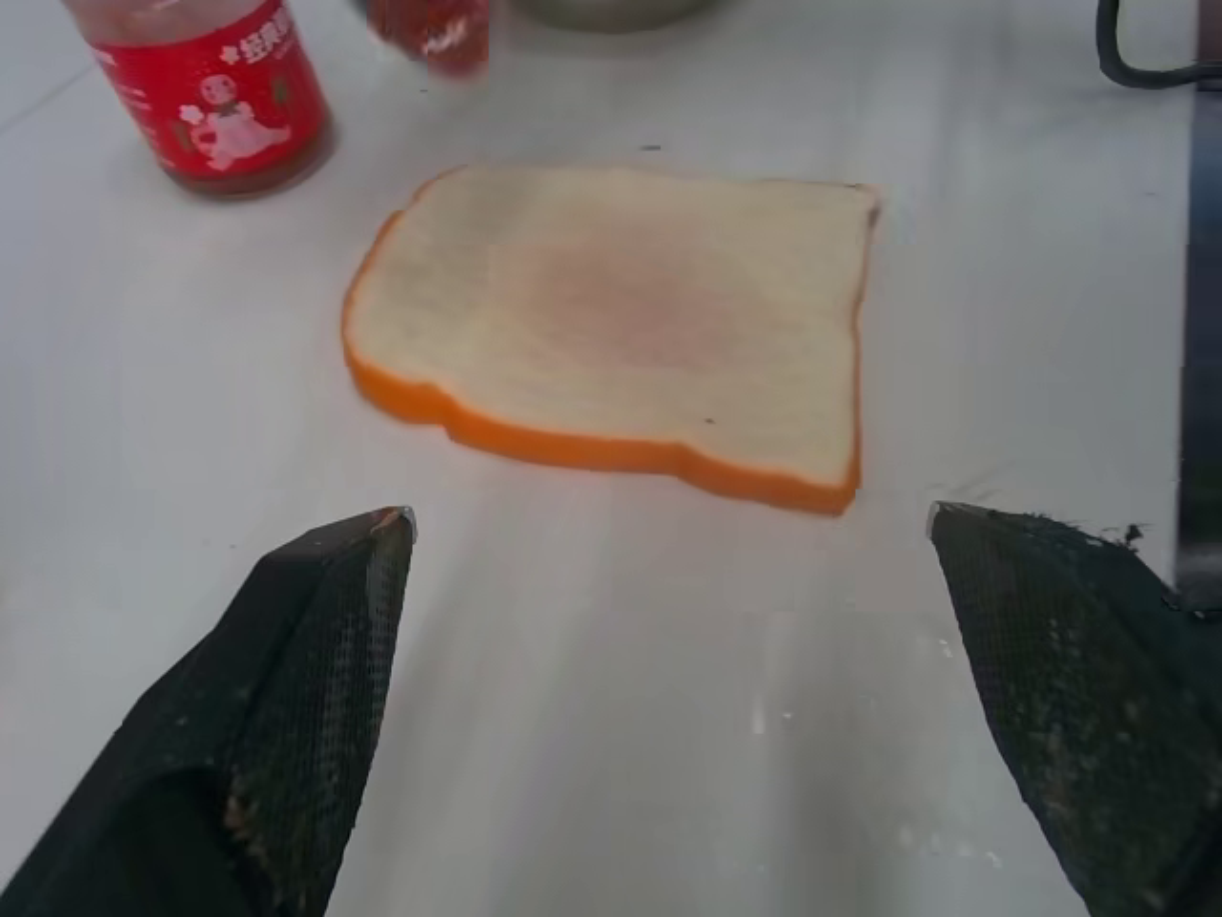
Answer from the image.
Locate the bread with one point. (621, 327)
